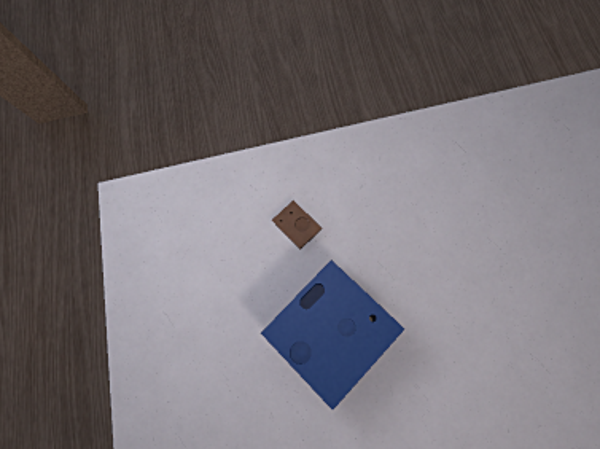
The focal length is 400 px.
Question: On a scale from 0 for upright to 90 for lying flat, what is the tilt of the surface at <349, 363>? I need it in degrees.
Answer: 90

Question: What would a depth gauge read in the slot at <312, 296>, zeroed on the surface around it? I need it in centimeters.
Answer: 2

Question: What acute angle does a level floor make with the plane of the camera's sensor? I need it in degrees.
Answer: 16

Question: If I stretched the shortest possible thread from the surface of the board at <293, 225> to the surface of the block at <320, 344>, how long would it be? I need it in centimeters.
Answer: 6

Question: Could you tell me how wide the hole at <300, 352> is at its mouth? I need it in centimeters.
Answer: 3

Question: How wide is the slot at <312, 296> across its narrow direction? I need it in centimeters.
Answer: 2

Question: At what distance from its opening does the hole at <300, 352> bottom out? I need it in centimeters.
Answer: 1

